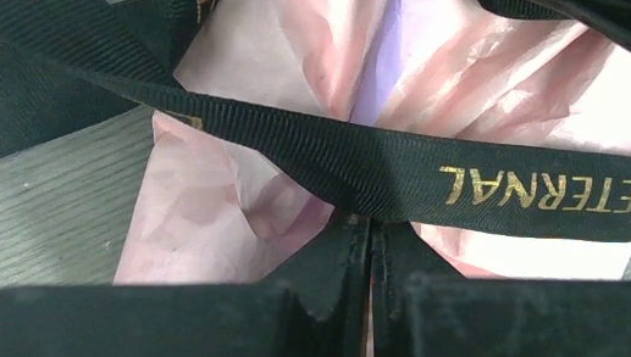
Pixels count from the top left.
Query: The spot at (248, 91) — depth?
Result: 114 mm
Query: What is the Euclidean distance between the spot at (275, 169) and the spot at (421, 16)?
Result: 46 mm
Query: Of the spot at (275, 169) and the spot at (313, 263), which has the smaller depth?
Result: the spot at (313, 263)
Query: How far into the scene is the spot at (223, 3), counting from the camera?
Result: 113 mm
